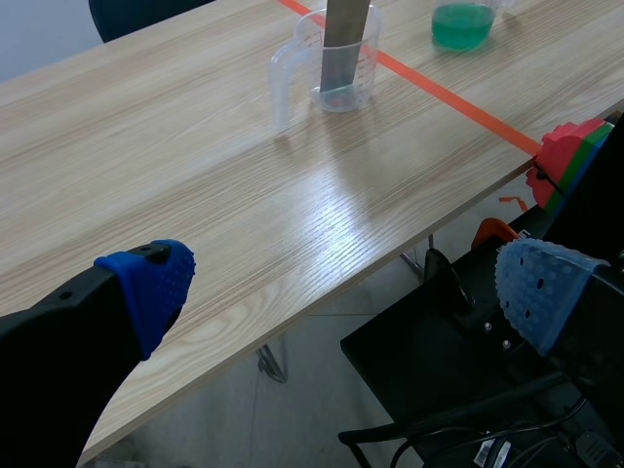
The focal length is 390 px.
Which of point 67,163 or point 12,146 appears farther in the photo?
point 12,146

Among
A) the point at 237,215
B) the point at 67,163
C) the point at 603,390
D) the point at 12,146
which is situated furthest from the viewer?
the point at 12,146

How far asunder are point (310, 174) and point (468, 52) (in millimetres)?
287

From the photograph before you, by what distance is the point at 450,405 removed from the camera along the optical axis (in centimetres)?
46.6

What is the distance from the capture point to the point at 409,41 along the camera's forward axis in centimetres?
52.1

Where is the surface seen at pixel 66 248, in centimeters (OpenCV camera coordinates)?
(-24.1, 0.6, 37.0)

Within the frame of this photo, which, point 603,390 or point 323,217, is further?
point 323,217

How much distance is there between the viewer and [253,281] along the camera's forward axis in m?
0.327

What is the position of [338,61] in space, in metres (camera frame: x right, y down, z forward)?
(0.024, -0.182, 0.385)

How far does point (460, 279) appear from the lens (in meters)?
0.553

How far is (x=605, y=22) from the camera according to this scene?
0.495 meters

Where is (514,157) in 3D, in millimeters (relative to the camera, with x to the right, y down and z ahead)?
(198, -84, 378)

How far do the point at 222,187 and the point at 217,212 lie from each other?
33mm

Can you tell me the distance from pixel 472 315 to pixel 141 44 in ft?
2.108

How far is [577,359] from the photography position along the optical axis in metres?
0.083

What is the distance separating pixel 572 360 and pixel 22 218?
48.4cm

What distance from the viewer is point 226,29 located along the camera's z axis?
0.595 metres

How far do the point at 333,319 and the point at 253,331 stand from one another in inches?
31.07

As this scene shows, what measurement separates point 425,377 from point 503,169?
0.275 meters

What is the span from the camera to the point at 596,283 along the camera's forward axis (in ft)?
0.256

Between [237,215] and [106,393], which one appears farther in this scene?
[237,215]

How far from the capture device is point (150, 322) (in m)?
0.095

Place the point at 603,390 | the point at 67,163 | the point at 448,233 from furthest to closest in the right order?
1. the point at 448,233
2. the point at 67,163
3. the point at 603,390
